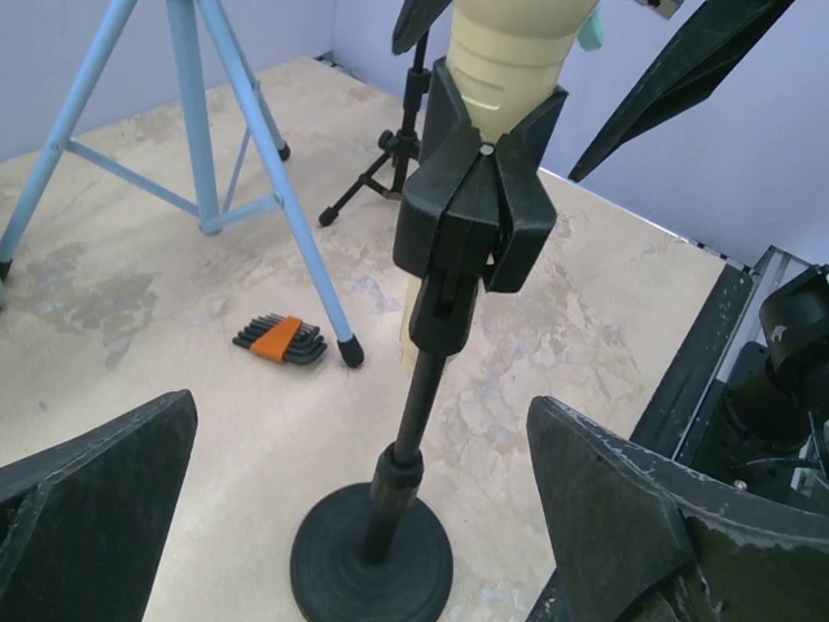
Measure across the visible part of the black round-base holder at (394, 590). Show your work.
Actual span ≈ 10.8 cm
Edge pixels: (292, 552), (451, 552)
Apparent span = 451 − 292 = 159 px
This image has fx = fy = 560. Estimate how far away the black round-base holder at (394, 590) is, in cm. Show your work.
Distance from the camera = focal length × actual span / apparent span = 560 × 10.8 / 159 = 38.0 cm
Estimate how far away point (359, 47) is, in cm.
92.4
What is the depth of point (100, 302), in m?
0.508
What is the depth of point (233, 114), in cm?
76.0
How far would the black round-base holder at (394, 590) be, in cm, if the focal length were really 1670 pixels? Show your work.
Distance from the camera = focal length × actual span / apparent span = 1670 × 10.8 / 159 = 113.4 cm
